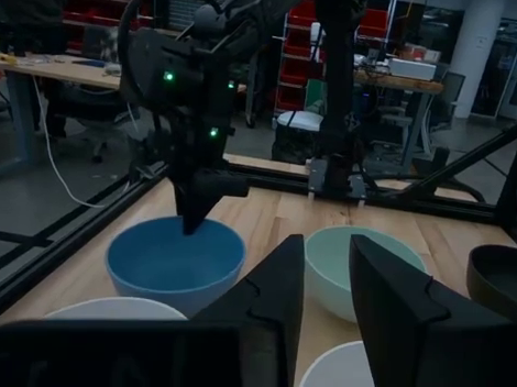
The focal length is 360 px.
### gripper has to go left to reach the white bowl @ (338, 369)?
Nope.

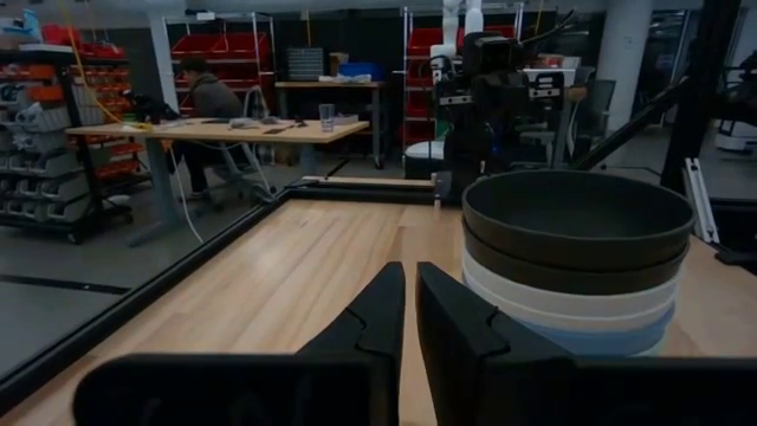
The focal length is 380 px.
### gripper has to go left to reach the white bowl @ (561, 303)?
Nope.

